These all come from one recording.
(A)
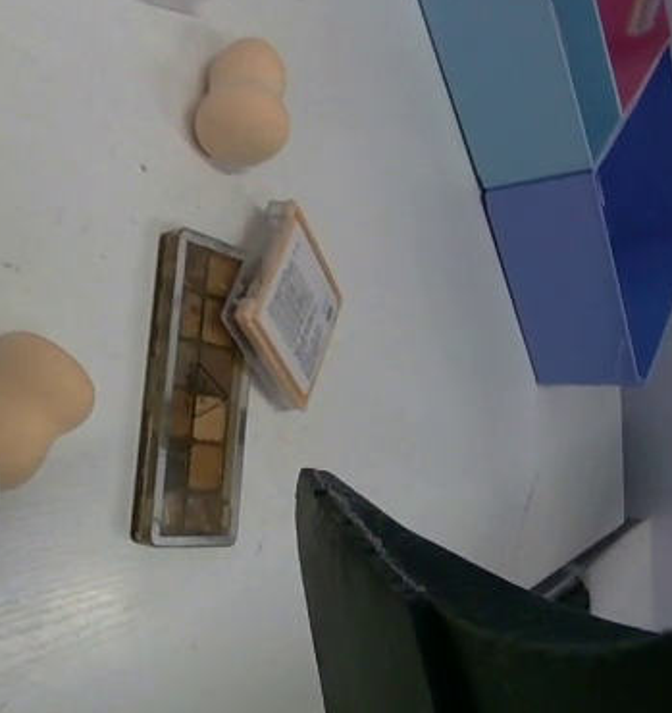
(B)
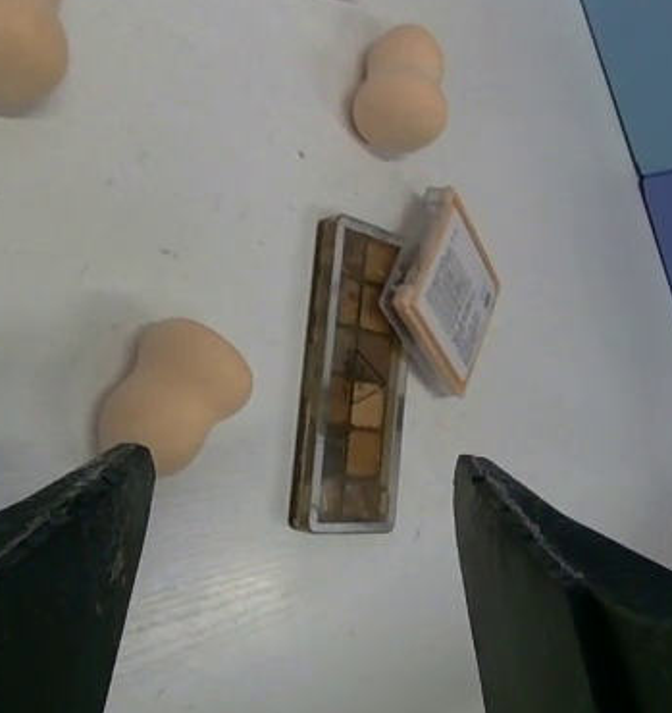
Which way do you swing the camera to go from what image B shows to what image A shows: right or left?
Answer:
right
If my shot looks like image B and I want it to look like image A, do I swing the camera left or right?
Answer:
right
